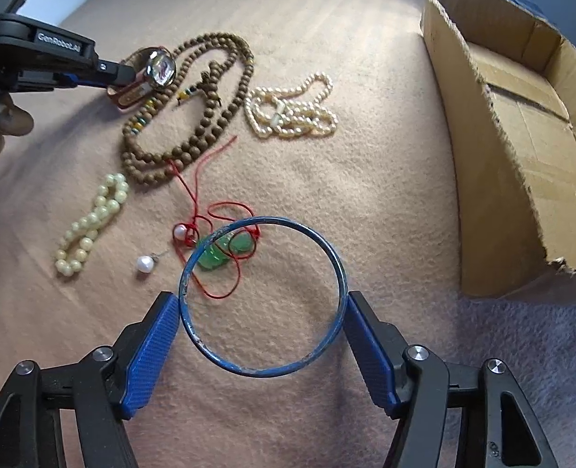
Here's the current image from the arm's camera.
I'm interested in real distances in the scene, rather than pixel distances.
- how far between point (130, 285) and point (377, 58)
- approx. 0.233m
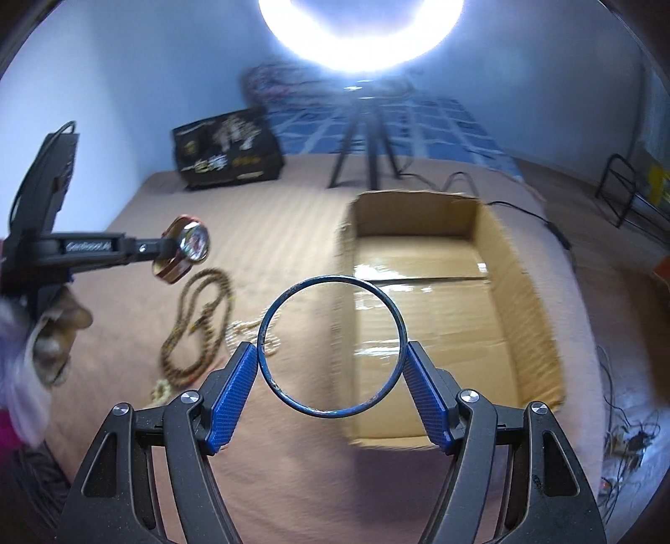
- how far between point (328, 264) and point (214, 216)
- approx. 0.250m
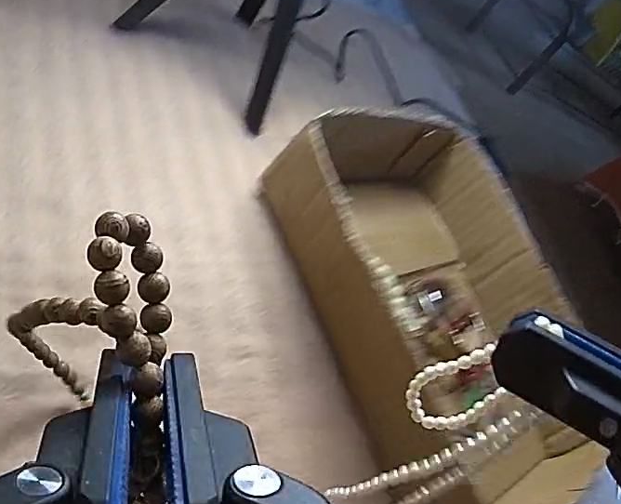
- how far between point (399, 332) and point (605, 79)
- approx. 2.285m
